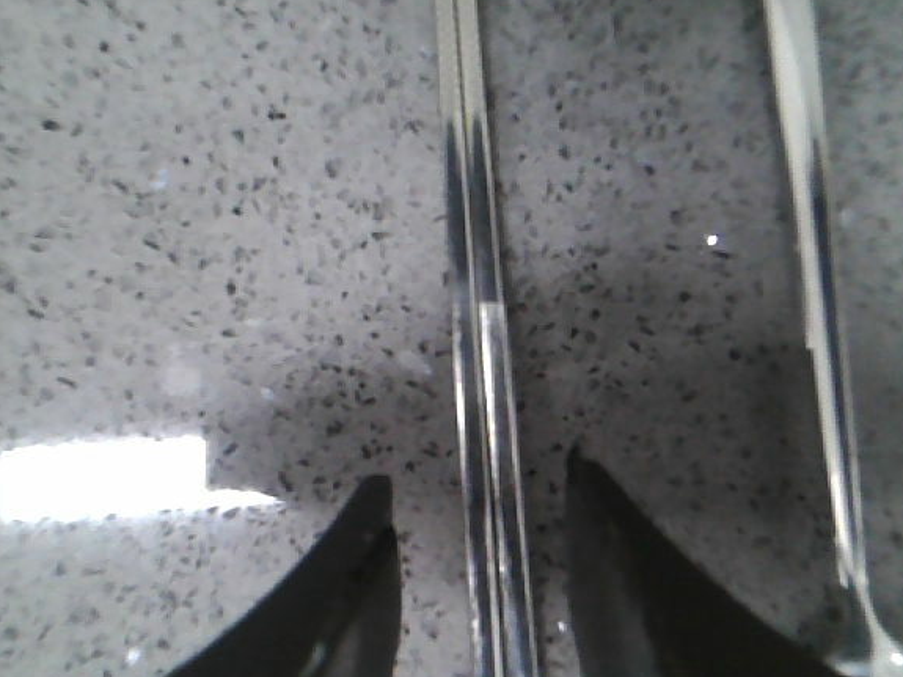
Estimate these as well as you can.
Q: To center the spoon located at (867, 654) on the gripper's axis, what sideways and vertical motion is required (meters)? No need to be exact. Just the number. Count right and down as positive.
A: [0.07, 0.04]
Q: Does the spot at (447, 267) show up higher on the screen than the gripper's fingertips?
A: yes
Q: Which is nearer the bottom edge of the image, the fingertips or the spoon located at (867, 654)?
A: the spoon located at (867, 654)
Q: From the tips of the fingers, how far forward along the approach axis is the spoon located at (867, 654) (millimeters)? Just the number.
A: 20
